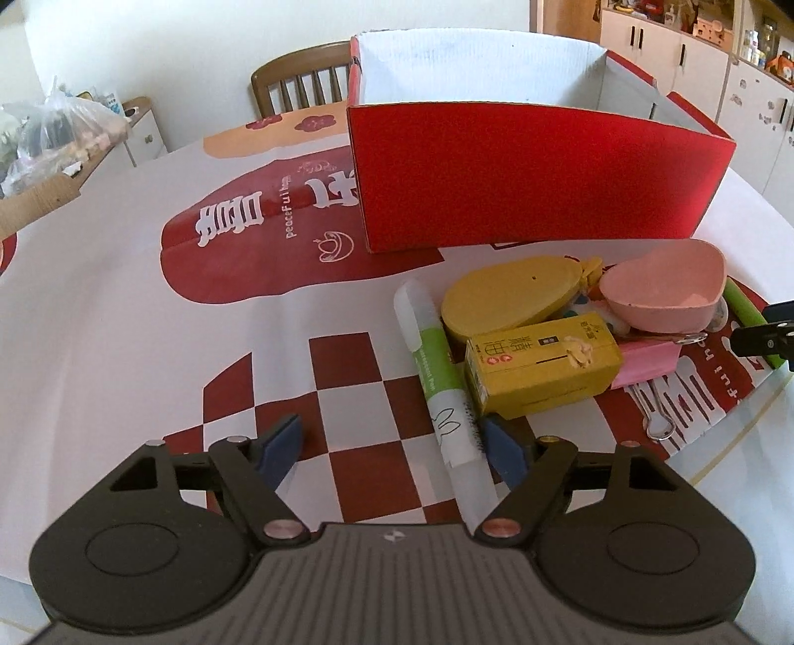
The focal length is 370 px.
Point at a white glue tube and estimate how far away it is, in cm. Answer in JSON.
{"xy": [445, 393], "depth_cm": 15.7}
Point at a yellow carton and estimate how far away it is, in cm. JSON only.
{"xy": [533, 368], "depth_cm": 14.7}
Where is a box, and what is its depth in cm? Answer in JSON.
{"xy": [484, 135], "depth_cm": 17.0}
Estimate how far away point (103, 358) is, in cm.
20.5
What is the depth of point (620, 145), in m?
0.168
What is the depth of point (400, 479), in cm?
14.7
